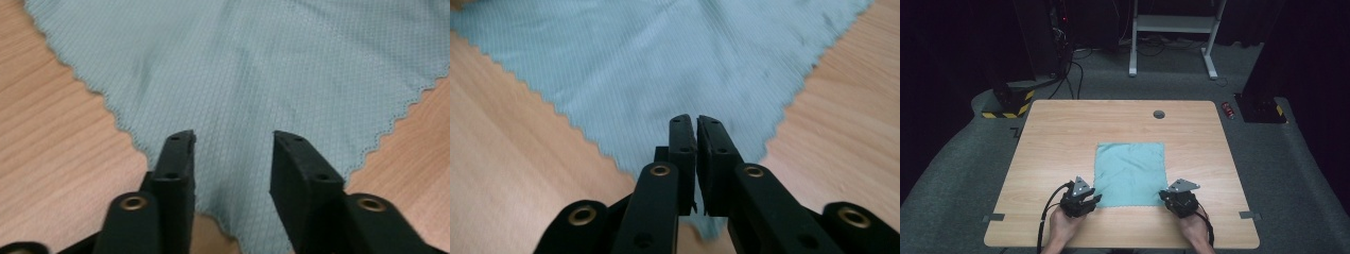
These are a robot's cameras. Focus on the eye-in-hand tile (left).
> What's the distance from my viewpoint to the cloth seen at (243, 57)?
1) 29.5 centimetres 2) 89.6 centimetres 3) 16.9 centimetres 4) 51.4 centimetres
3)
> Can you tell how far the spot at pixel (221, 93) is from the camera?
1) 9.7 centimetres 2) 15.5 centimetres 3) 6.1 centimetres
2)
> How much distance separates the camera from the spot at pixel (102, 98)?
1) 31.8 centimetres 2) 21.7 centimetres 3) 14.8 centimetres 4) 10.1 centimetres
3)
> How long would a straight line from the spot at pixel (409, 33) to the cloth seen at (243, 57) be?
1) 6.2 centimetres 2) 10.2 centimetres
2)
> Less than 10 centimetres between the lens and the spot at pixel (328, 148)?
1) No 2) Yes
1)
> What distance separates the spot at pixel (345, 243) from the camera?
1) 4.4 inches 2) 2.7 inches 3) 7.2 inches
2)
